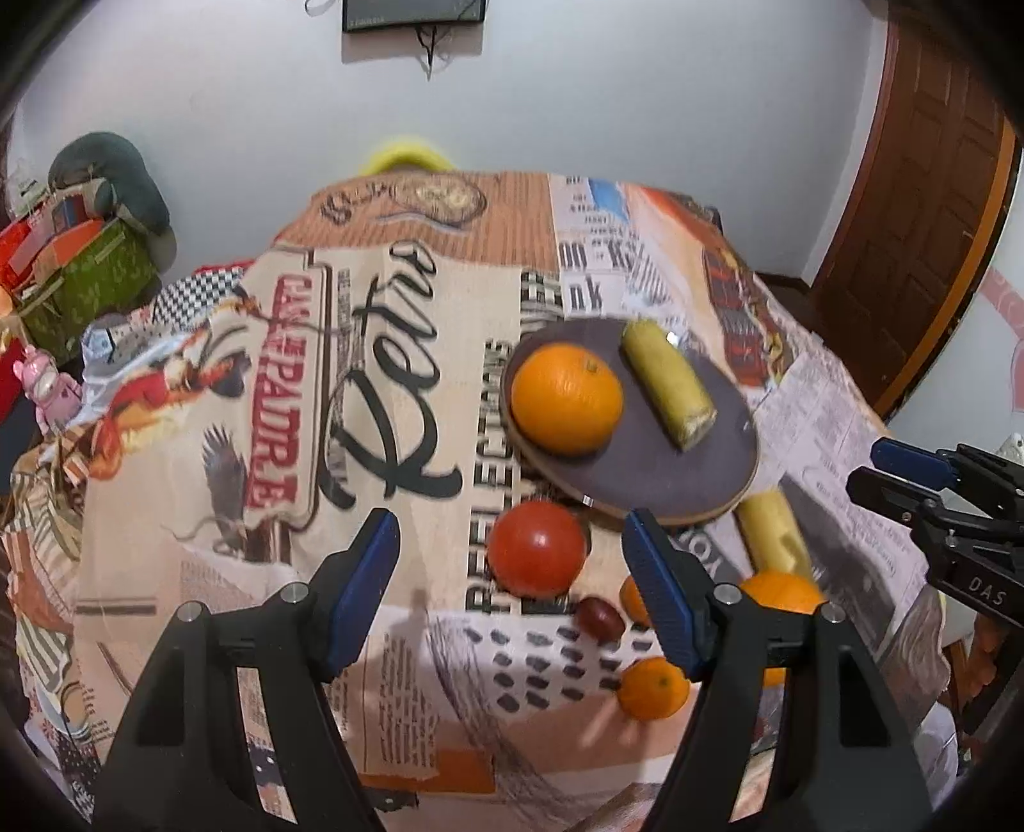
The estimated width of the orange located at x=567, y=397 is 6.5 centimetres.
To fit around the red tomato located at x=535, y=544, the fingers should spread 4.7 centimetres.
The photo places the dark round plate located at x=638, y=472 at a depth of 24.1 centimetres.
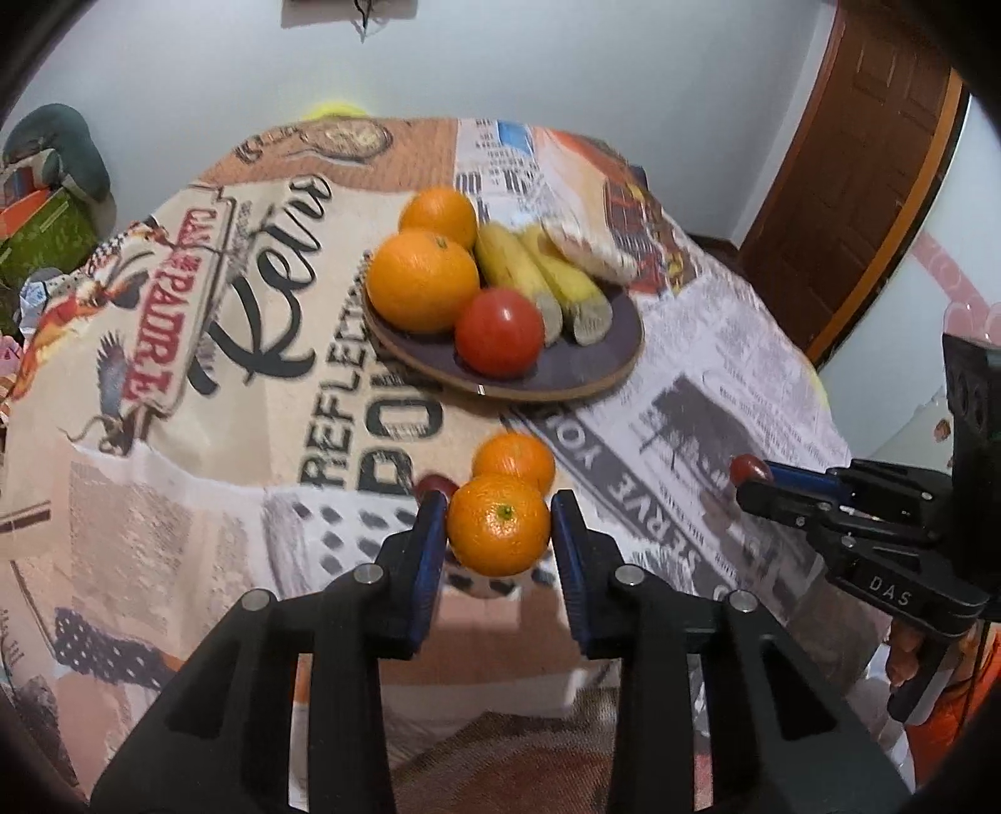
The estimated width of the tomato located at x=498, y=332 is 4.5 centimetres.
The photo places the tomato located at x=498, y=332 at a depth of 19.3 centimetres.
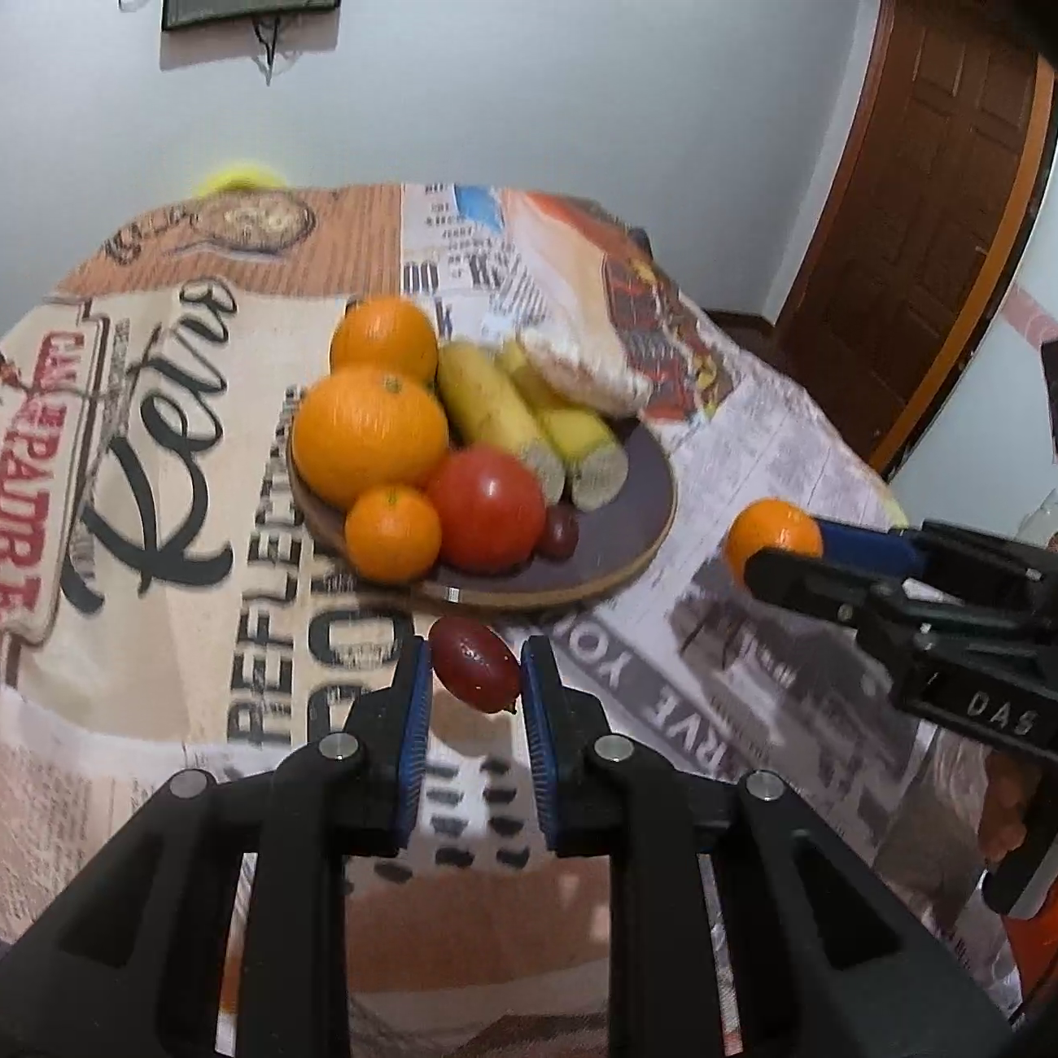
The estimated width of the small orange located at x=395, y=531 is 3.3 centimetres.
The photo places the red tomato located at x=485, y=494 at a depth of 18.3 centimetres.
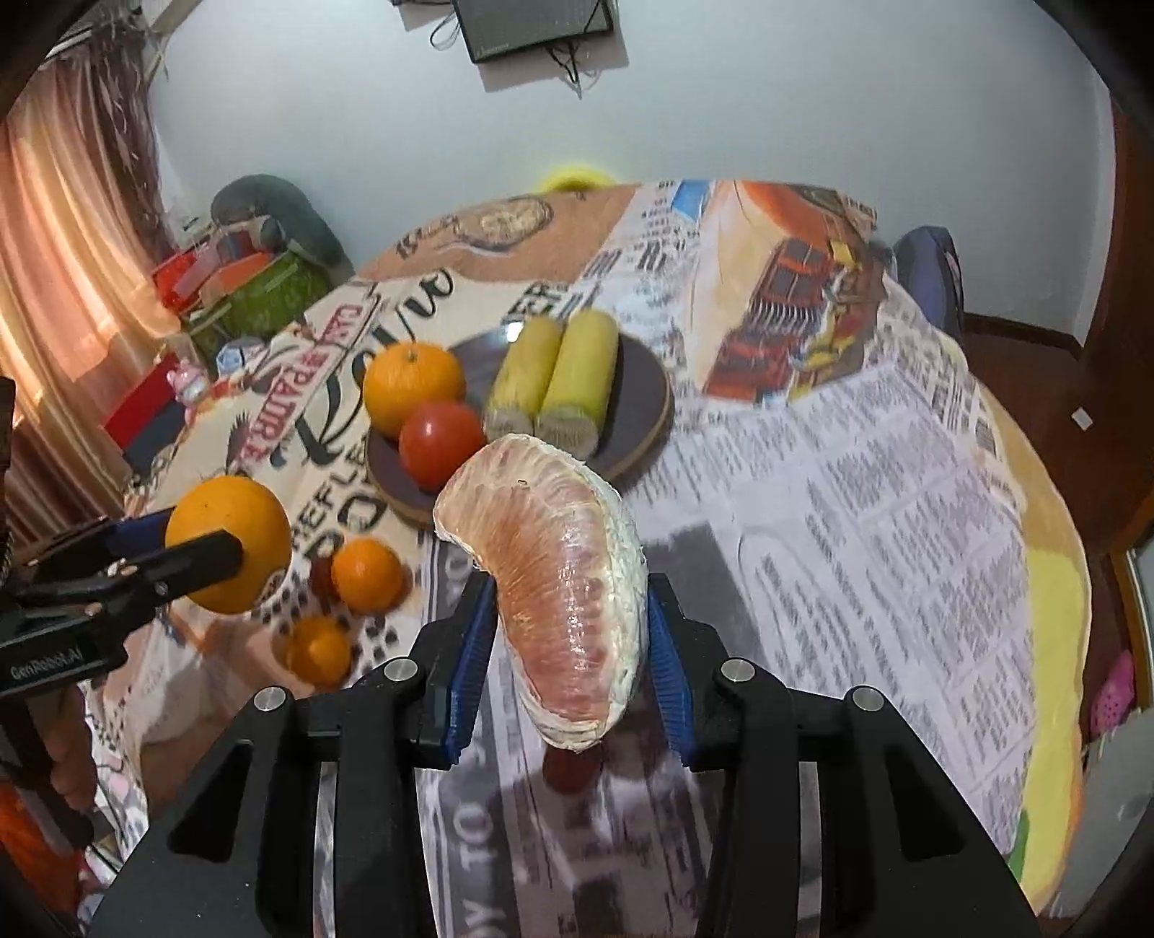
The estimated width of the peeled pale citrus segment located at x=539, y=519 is 3.9 centimetres.
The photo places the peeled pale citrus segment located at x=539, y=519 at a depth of 11.2 centimetres.
